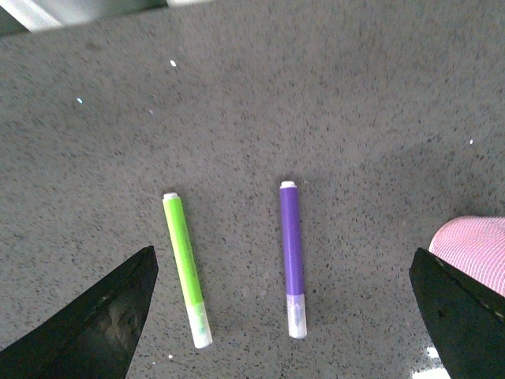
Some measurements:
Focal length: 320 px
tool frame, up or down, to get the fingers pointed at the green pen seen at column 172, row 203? Move down.
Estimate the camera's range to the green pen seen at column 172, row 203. I'd estimate 27.2cm.
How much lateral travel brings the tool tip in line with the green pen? That's 7.8cm left.
